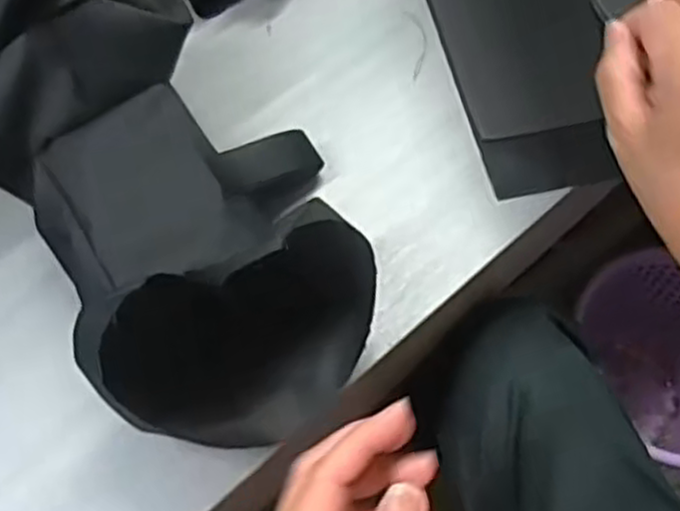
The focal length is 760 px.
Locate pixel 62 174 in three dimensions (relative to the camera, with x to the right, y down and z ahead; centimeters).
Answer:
(-15.5, -4.5, 42.7)

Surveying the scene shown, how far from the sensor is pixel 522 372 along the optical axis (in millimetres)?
507

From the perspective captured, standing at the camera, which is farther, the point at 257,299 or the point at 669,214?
the point at 257,299

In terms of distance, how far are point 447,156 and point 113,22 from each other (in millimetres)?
225

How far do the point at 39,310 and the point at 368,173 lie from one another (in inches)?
8.81

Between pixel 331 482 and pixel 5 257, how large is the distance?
0.28 meters

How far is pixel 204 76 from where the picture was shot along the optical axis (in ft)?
1.70

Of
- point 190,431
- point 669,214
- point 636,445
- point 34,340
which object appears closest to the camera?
point 669,214

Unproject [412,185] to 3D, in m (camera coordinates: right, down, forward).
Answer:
(0.048, -0.047, 0.505)

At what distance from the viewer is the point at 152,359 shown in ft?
1.35

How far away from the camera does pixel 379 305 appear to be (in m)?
0.47

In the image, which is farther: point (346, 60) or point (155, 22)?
point (346, 60)

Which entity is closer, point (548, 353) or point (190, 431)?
point (190, 431)

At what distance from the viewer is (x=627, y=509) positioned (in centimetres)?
47.4

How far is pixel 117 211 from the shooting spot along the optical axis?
1.373ft

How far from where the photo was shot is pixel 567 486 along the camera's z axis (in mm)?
480

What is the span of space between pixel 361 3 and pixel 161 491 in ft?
1.21

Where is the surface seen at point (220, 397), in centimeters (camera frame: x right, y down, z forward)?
(-6.6, 7.9, 42.2)

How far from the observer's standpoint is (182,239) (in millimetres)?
422

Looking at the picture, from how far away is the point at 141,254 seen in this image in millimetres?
415

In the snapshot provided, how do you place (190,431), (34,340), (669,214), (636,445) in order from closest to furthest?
(669,214) < (190,431) < (34,340) < (636,445)

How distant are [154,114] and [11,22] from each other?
12.0 cm

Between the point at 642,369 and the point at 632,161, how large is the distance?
86.0 centimetres
